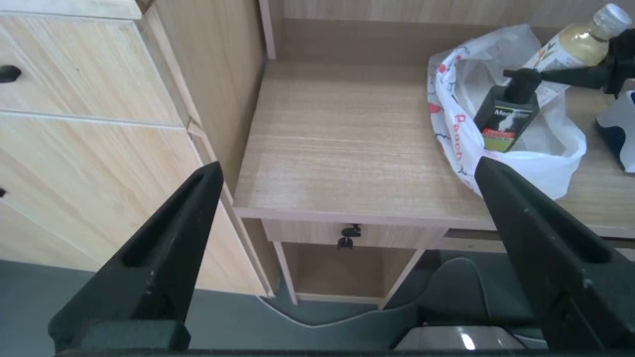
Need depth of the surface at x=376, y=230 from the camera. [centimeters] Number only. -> 51.2
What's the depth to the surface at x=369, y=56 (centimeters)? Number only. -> 63.1
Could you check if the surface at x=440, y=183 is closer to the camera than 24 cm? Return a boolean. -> False
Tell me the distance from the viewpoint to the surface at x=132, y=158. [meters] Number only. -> 0.450
